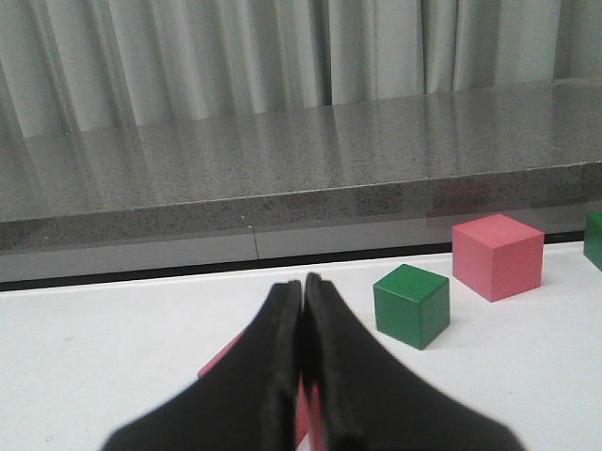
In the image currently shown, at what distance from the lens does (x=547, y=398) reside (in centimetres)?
33.6

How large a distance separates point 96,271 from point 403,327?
39.1 cm

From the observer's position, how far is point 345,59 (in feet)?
3.615

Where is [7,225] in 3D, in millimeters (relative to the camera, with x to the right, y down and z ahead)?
(-351, 24, 556)

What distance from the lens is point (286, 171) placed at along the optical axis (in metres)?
0.617

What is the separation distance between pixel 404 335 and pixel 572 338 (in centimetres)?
13.7

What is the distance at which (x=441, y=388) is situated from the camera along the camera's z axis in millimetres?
352

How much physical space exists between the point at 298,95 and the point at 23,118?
669 millimetres

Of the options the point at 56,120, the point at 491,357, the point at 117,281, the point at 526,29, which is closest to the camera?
the point at 491,357

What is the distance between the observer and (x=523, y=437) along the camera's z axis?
0.309 meters

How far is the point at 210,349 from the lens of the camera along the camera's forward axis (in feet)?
1.429

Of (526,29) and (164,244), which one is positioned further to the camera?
(526,29)

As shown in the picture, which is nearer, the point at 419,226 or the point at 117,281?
the point at 419,226

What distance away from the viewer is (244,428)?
6.1 cm

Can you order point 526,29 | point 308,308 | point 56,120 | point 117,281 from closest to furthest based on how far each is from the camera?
point 308,308
point 117,281
point 526,29
point 56,120

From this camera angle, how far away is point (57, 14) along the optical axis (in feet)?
3.483

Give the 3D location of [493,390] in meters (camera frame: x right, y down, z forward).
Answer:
(0.144, 0.140, 0.349)

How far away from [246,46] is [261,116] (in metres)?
0.172

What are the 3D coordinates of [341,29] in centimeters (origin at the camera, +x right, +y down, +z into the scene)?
(9.3, -40.7, 107.6)

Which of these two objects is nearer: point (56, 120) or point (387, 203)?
point (387, 203)

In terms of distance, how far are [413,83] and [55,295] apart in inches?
34.40

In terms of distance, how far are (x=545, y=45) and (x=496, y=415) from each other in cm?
100.3

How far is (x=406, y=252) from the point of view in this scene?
56.3cm
